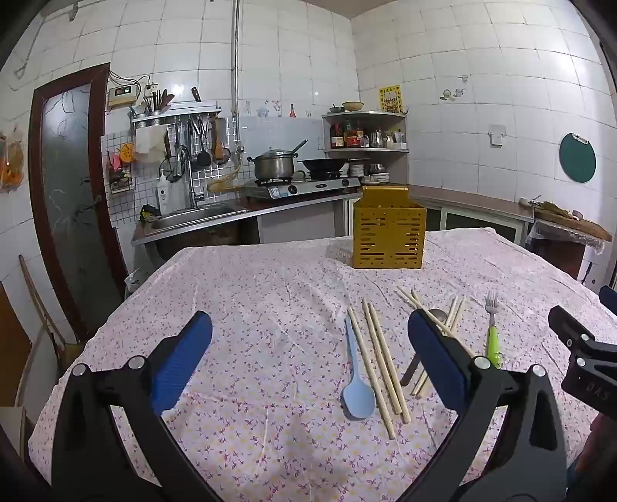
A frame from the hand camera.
Distance between the light blue spoon seen at (x=356, y=382) and pixel (x=453, y=73) please
(in m)
2.16 m

Need depth of the green handle seen at (x=492, y=332) from the camera. (in m)
0.25 m

Camera-wise, pixel (x=234, y=133) or the light blue spoon seen at (x=356, y=382), which is closer?
The light blue spoon seen at (x=356, y=382)

How far does the yellow slotted utensil holder seen at (x=389, y=239) lie from the point of view of this shot (m)?
0.47 m

